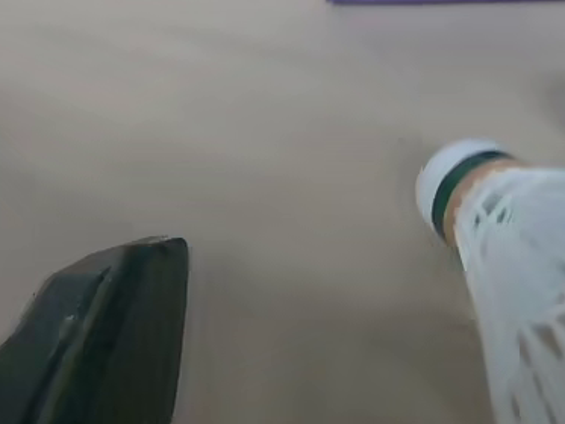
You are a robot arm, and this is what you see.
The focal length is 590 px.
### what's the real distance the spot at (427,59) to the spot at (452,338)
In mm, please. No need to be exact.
106 millimetres

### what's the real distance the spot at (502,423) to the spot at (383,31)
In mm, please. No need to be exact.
151 millimetres

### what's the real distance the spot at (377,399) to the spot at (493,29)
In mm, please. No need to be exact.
139 millimetres

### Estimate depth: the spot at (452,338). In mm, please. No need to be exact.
123 millimetres

